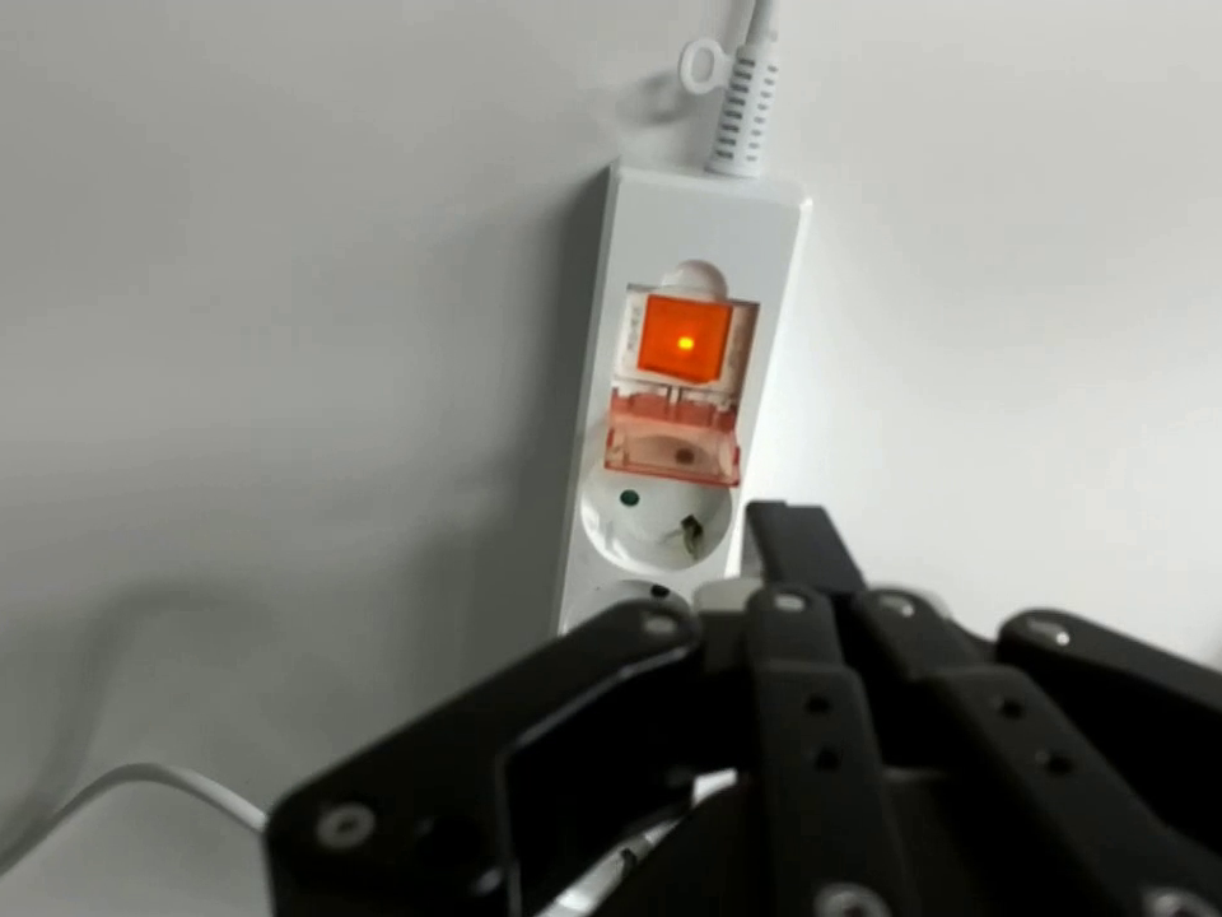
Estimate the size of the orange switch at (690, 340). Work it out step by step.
Real size: about 2.1 cm
Endpoints: (641, 332), (726, 346)
Size in the image = sqrt((726 - 641)^2 + (346 - 332)^2) = 86 px
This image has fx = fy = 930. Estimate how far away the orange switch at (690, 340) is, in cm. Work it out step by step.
Depth = focal length * real size / size in the image = 930 * 2.1 / 86 = 22.7 cm
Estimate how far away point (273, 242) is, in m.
0.26
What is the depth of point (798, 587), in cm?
13.3
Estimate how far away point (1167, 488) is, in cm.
28.4
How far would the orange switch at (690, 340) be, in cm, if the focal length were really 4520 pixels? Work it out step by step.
Depth = focal length * real size / size in the image = 4520 * 2.1 / 86 = 110.4 cm
